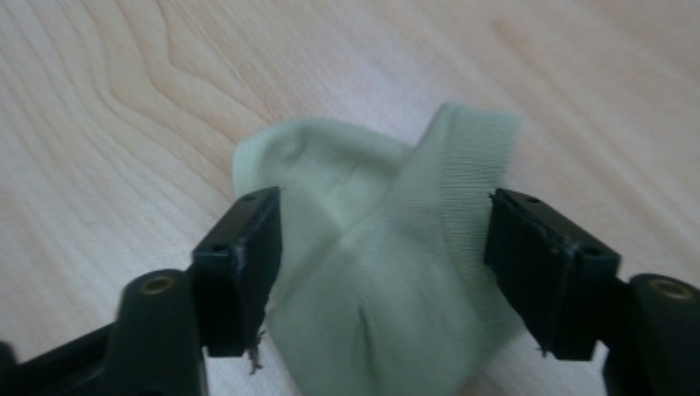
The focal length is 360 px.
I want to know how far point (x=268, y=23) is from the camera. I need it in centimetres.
14.4 centimetres, roughly.
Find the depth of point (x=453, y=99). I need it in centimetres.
It's roughly 13.4 centimetres from the lens.
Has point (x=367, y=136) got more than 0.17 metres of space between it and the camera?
No.
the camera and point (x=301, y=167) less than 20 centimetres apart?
Yes.
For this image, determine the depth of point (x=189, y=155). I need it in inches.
5.1 inches from the camera.
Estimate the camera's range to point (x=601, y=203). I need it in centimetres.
Roughly 12.2 centimetres from the viewpoint.
